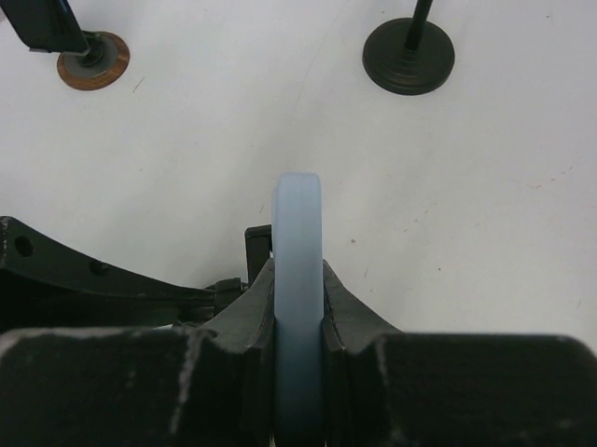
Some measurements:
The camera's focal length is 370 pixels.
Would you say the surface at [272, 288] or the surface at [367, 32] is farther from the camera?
the surface at [367, 32]

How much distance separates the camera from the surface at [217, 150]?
43cm

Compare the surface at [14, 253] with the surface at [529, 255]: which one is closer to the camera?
the surface at [14, 253]

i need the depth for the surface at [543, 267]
36cm

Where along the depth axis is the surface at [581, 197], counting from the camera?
39cm

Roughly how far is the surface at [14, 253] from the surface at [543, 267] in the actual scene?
42cm

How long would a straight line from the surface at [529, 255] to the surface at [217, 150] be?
36cm

